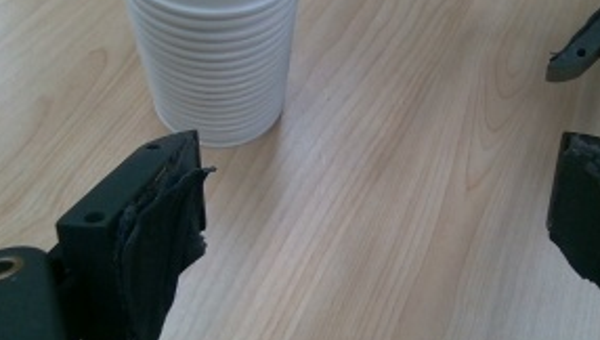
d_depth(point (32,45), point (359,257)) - 1.6 inches.
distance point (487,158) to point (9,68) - 10.7 inches.
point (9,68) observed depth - 10.0 inches.
